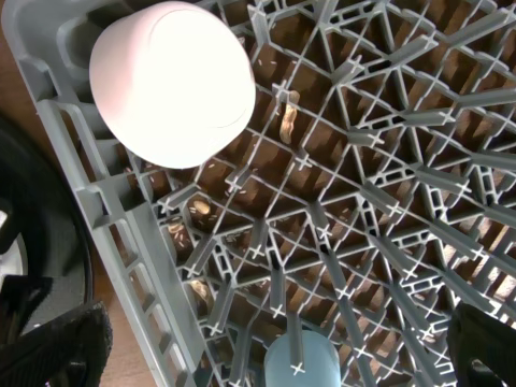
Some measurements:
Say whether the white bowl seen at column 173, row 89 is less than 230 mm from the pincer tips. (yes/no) Yes
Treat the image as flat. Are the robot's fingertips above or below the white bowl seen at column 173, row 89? Below
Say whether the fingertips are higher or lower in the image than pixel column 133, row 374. Higher
